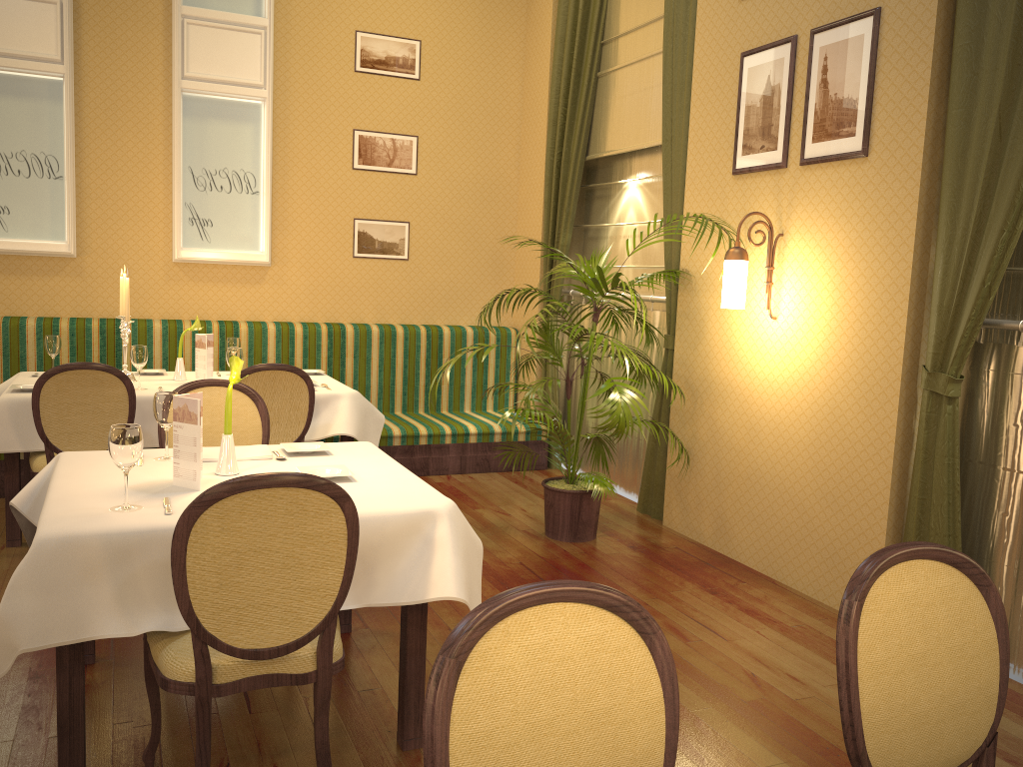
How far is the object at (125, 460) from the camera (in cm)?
239.1
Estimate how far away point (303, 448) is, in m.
3.23
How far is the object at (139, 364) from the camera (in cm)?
463.7
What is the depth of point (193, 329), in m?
5.05
